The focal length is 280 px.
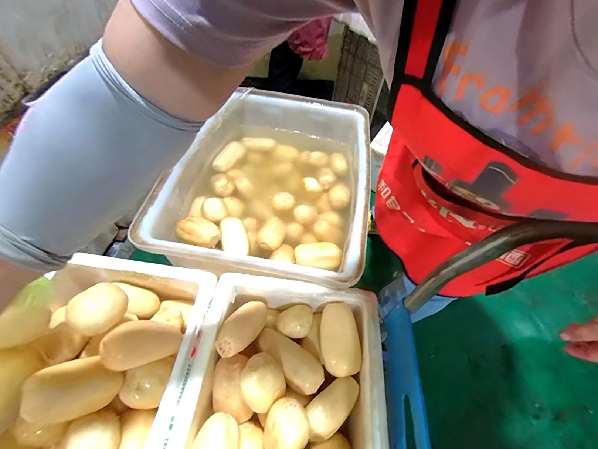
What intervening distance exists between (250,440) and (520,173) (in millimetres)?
617

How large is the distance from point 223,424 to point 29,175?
19.68 inches

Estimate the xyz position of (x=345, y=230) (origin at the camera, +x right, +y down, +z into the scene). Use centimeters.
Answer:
(16.1, 2.0, 97.1)

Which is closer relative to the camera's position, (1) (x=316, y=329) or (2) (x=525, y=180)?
(2) (x=525, y=180)

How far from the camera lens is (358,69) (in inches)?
55.65

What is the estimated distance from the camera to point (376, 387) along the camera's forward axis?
20.39 inches

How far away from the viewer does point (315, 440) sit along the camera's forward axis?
1.776 ft

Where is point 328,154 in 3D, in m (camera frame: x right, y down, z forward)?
(0.124, -0.293, 1.168)

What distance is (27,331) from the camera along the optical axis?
1.482 feet

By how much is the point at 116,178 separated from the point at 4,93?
22.43 inches

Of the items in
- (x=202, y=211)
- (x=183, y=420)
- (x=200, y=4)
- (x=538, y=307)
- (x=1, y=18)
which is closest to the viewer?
(x=200, y=4)

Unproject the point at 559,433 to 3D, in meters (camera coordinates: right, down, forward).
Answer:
(0.829, 0.663, 0.883)

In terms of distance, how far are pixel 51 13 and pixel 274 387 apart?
3.139 ft

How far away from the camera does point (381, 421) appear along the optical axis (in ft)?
1.592

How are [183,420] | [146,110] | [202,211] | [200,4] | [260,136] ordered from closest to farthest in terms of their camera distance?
1. [200,4]
2. [146,110]
3. [183,420]
4. [202,211]
5. [260,136]

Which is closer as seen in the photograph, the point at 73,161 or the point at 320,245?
the point at 73,161

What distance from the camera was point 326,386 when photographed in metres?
0.575

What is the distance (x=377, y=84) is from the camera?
4.464ft

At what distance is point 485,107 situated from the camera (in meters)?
0.194

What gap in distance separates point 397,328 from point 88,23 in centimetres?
109.2

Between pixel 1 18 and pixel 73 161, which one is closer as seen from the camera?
pixel 73 161

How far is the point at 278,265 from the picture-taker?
644mm

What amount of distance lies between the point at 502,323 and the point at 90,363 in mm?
1520
